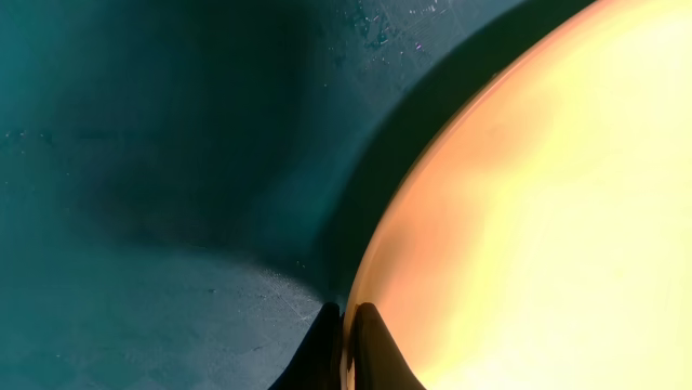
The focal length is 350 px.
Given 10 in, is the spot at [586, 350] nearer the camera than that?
Yes.

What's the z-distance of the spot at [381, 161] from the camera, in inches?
3.4 in.

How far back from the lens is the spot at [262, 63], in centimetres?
7.6 cm.

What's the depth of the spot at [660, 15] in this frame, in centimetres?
8.3 cm.

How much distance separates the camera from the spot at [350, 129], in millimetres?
83 mm.

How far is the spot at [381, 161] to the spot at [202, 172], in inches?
1.7 in.

